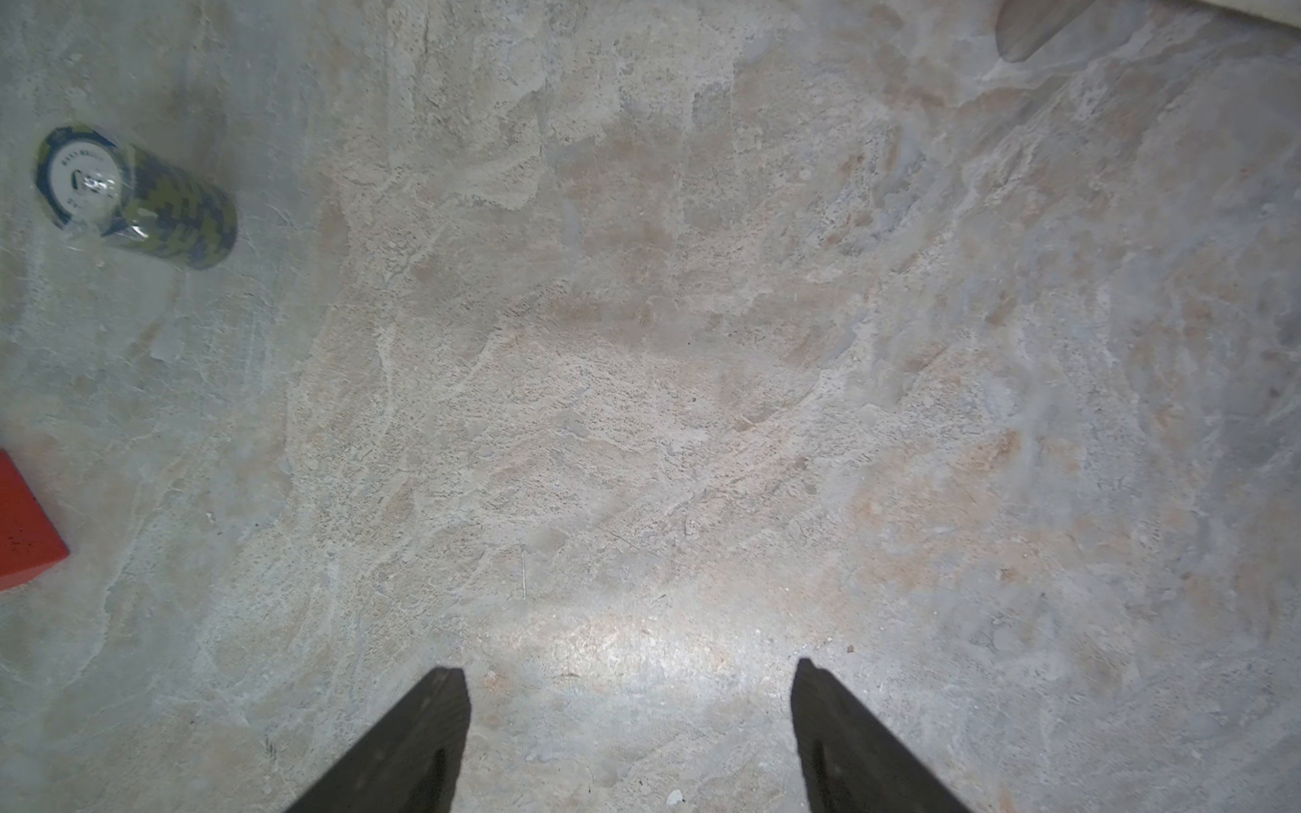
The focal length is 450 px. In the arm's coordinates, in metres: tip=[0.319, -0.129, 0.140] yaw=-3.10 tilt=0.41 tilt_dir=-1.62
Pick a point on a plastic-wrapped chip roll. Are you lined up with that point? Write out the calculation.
Plastic-wrapped chip roll: at (119, 198)
Spot straight below the gripper: (624, 516)
Error right in the image ≈ -0.186 m
Error up in the image ≈ 0.126 m
Image right, in the arm's axes = (cos(yaw), sin(yaw)) = (cos(-3.10), sin(-3.10)) = (-0.999, -0.042)
Image up, in the arm's axes = (-sin(yaw), cos(yaw)) = (0.042, -0.999)
Move = error right × image right + error up × image up = -0.186 × (-0.999, -0.042) + 0.126 × (0.042, -0.999) = (0.191, -0.118) m
New position = tip + move = (0.319, -0.129) + (0.191, -0.118) = (0.510, -0.247) m
Length of the move = √(0.191² + (-0.118)²) = 0.225 m
Lined up (within 0.02 m)? 0.225 ≥ 0.02, so no
